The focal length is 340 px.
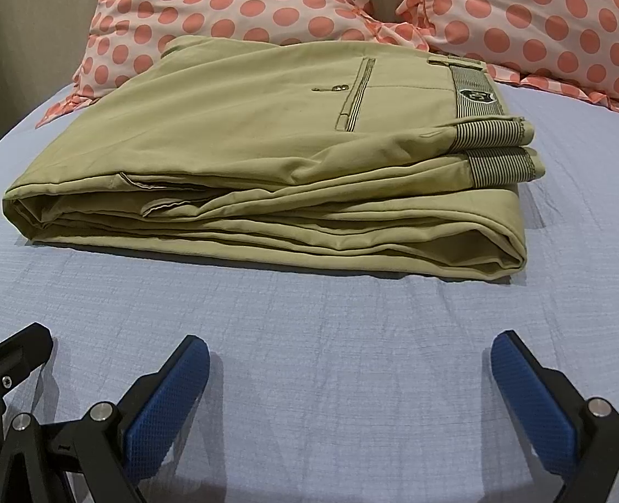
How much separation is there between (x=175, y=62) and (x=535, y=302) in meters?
0.309

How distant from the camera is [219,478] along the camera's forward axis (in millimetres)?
87

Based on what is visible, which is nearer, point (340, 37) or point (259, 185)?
point (259, 185)

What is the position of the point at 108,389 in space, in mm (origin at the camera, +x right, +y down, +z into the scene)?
(-81, 54, 110)

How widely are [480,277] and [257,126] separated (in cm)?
13.0

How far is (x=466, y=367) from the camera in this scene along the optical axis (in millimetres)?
102

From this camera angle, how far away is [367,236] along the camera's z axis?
134 millimetres

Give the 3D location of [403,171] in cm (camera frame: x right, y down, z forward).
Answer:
(3.7, -3.2, 13.0)

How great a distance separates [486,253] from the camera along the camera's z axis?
11.9 centimetres

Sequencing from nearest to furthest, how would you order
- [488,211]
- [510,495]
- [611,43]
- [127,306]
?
[510,495], [488,211], [127,306], [611,43]

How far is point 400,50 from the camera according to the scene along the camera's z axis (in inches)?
9.87

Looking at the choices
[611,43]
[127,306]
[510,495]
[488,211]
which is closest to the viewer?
[510,495]

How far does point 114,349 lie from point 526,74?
0.419 meters

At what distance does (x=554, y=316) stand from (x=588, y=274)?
3.6 centimetres

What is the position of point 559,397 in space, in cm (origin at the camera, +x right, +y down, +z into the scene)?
(5.9, 3.7, 6.1)

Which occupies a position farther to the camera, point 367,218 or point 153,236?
point 153,236

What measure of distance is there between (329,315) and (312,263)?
0.072ft

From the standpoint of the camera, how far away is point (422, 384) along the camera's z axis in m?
0.101

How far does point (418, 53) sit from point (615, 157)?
19.1 cm

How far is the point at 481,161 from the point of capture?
0.125 metres

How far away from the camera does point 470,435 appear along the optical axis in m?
0.086

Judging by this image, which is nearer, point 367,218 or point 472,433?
point 472,433

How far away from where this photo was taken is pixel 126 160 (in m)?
0.144
